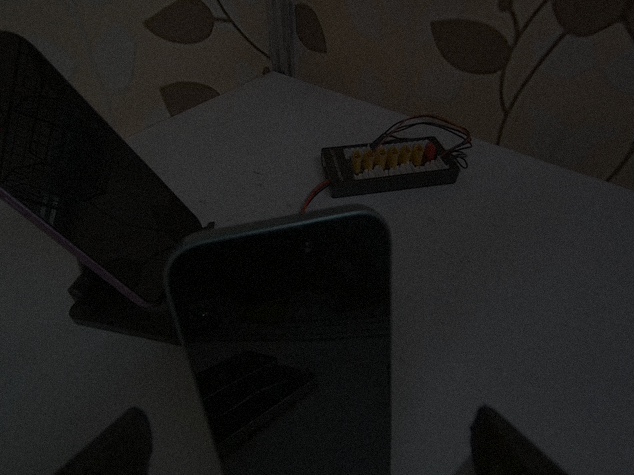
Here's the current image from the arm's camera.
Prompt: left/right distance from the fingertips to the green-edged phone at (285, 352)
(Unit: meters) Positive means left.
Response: 0.008

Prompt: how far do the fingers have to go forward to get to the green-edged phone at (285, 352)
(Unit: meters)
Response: 0.025

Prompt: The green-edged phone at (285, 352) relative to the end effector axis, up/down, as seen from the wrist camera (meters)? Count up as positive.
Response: 0.003

